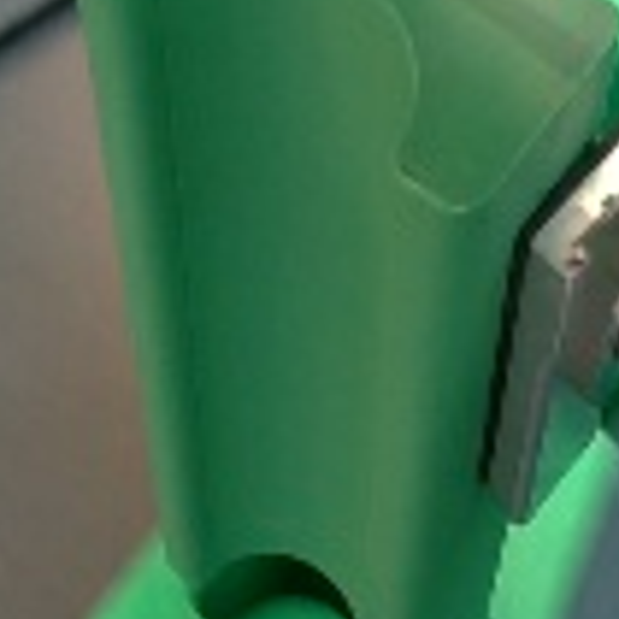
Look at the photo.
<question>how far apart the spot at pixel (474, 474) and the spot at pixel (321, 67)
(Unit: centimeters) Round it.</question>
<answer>5</answer>
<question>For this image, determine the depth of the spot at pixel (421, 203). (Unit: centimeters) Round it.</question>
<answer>11</answer>
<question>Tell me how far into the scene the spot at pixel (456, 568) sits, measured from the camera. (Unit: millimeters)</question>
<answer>154</answer>
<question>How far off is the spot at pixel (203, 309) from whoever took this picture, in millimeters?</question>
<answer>160</answer>
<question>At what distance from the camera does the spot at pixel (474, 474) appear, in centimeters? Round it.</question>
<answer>14</answer>
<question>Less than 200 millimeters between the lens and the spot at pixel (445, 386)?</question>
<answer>Yes.</answer>
